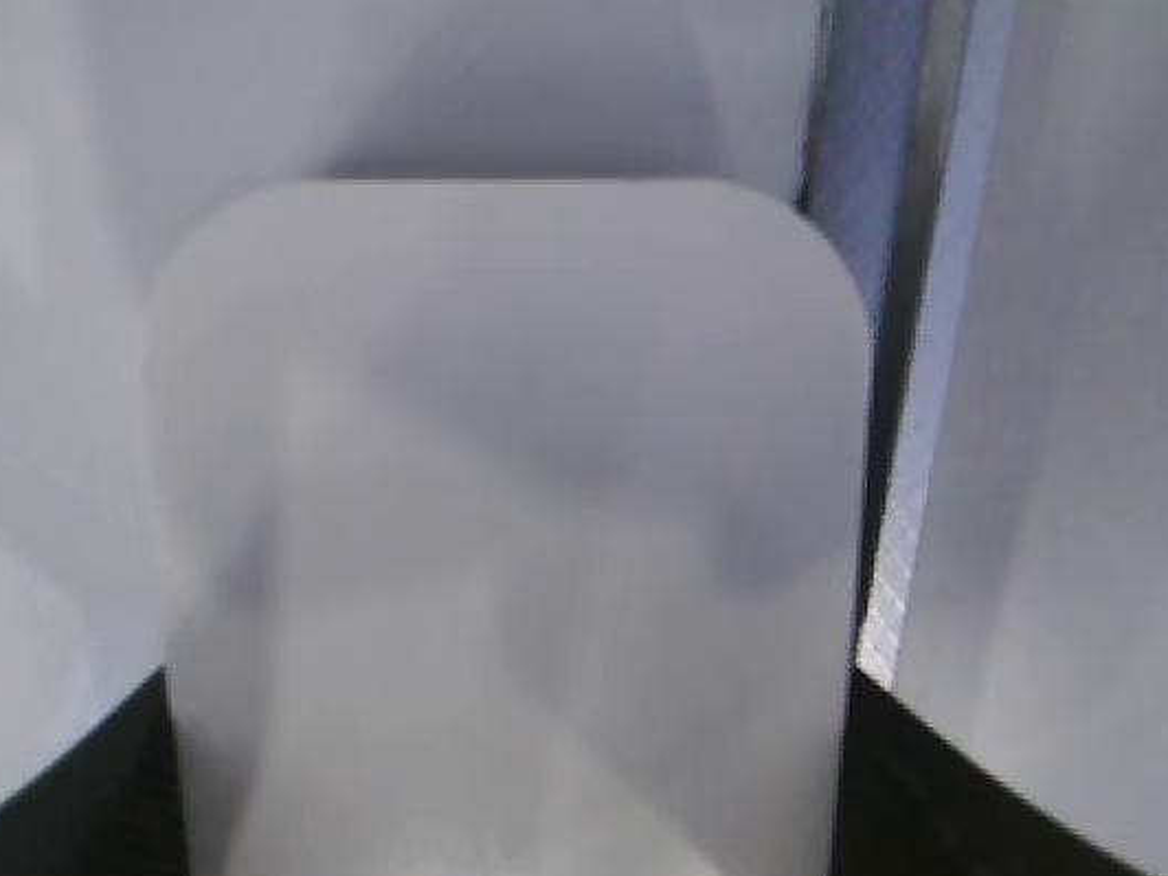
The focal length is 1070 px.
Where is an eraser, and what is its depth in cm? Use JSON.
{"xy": [512, 633], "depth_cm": 9.7}
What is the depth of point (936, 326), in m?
0.13
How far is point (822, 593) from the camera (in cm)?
9.7
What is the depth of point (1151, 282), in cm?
12.8
